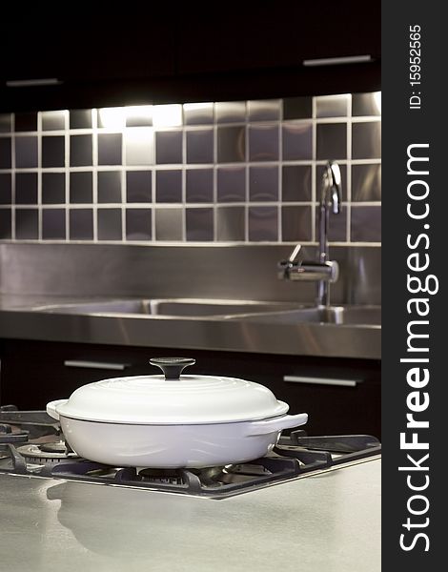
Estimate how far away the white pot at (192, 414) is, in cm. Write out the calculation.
Endpoints: (46, 412), (307, 414)
Actual size ≈ 25.6 cm
Size in the image = √((307 − 46)² + (414 − 412)²) = 261 px
Focal length ≈ 1180 px
Distance from the camera = focal length × actual size ÷ size in the image = 1180 × 25.6 ÷ 261 = 115.7 cm
